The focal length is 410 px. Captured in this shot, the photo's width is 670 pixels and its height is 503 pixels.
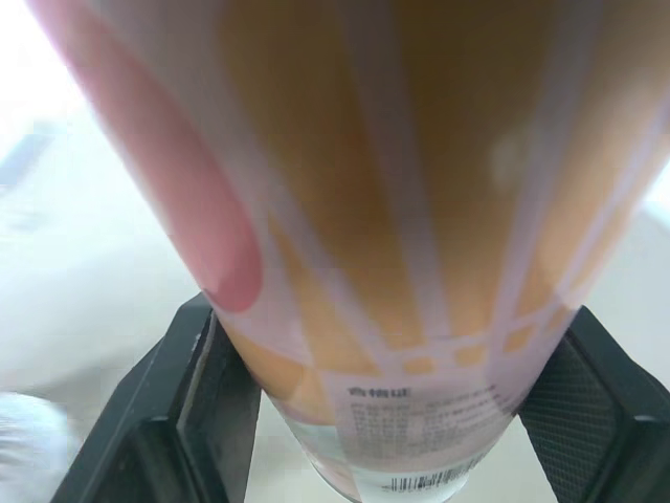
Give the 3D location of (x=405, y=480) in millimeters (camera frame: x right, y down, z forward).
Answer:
(11, 38, 68)

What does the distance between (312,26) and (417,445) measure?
0.056 m

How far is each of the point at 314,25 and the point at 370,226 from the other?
0.021 meters

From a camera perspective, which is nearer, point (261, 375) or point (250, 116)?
point (250, 116)

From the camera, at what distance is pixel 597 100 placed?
4.1cm

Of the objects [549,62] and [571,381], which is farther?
[571,381]

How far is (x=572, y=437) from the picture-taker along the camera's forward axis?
6.4cm

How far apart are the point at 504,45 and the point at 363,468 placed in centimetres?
6.2

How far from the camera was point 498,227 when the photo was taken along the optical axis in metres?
0.047

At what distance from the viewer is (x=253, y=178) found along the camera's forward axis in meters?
0.045

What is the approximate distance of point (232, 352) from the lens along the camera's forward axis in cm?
6.6

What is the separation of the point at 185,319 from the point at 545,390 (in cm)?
6.2

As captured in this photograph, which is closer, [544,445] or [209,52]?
[209,52]

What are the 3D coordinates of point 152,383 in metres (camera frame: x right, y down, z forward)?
(-0.026, 0.019, 0.058)

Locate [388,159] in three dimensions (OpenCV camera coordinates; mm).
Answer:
(5, -9, 41)

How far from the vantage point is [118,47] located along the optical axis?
4.0 cm

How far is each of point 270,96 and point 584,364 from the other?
0.193 ft

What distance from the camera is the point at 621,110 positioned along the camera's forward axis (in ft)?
0.140

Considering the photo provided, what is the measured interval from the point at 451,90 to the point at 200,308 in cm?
5.3

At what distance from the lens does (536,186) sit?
45mm

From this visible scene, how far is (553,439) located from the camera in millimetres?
68
